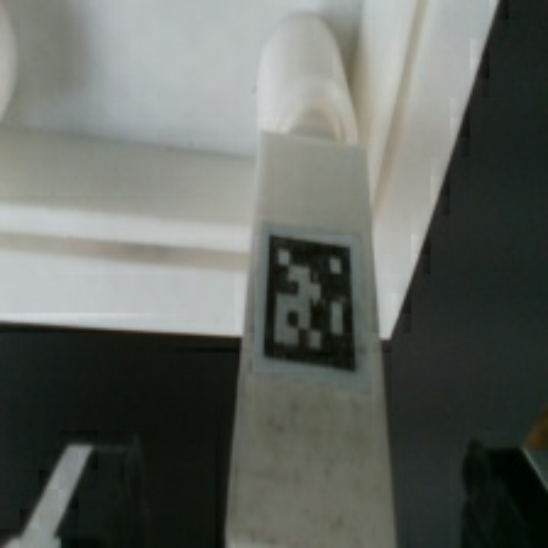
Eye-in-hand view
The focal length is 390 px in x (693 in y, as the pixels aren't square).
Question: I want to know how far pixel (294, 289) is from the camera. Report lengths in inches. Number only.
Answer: 3.5

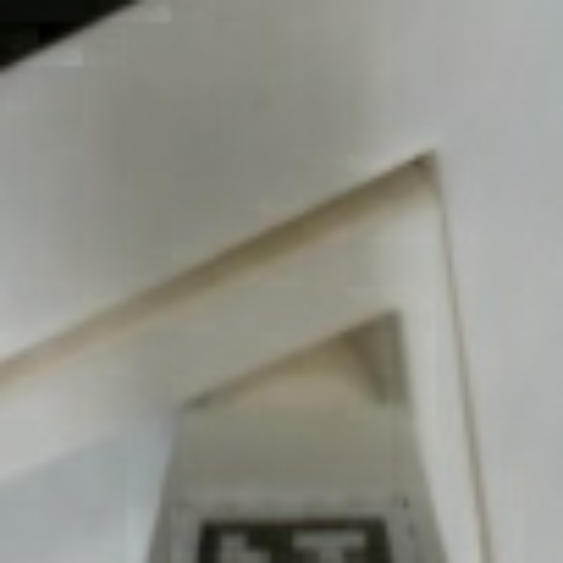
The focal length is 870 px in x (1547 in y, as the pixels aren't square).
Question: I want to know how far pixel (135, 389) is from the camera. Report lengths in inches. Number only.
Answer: 4.6

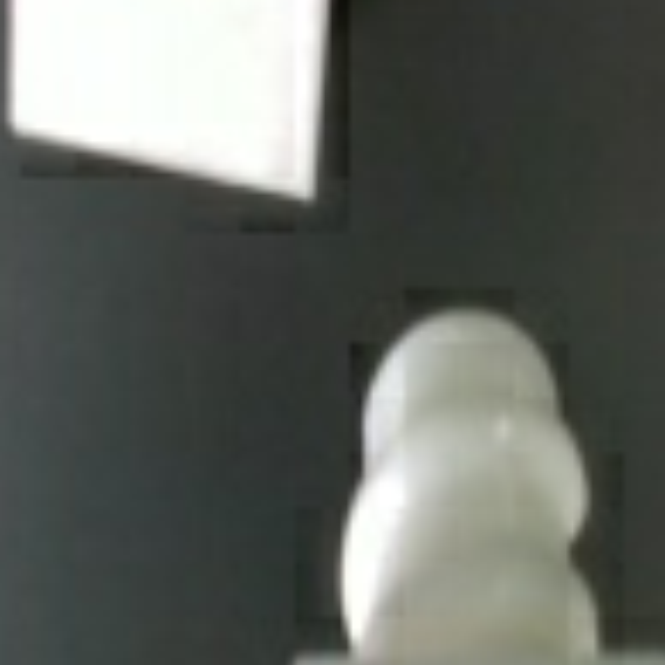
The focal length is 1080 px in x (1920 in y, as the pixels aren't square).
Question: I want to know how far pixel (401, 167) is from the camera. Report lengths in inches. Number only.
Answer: 5.8

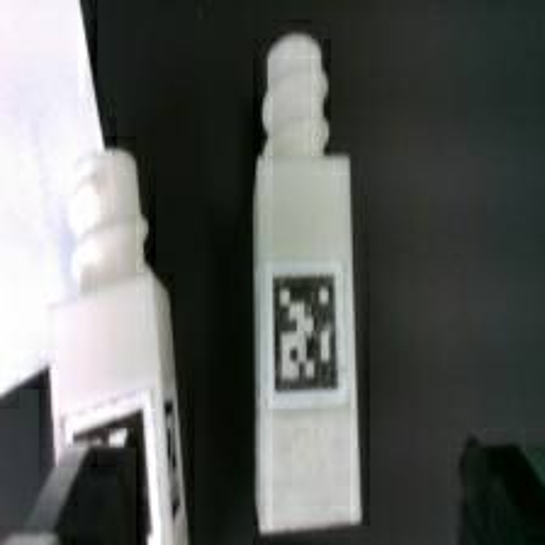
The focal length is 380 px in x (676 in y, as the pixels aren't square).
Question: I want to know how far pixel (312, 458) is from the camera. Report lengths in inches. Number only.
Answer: 4.5

